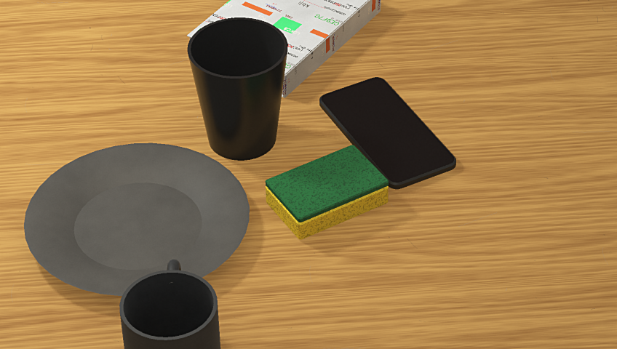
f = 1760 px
What's the depth of the plate @ <135, 216> in this frame?
(1) 5.2 ft
(2) 18.5 ft
(3) 9.8 ft
(4) 2.7 ft
(1)

Taking depth into account, what's the distance between the mug @ <170, 311> and the phone @ <388, 132>?
(1) 1.0 ft
(2) 0.7 ft
(1)

How far back from the lens is the mug @ <170, 311>?
(1) 4.7 ft
(2) 8.2 ft
(1)

Based on this photo, what's the distance between the plate @ <135, 216> and the sponge @ <327, 191>?
(1) 0.6 ft
(2) 0.3 ft
(1)

How far does the phone @ <388, 132> lie from the point of view of this shot?
(1) 5.4 ft
(2) 2.1 ft
(3) 3.4 ft
(1)

Let me know the depth of the sponge @ <327, 191>.
(1) 5.1 ft
(2) 2.9 ft
(1)

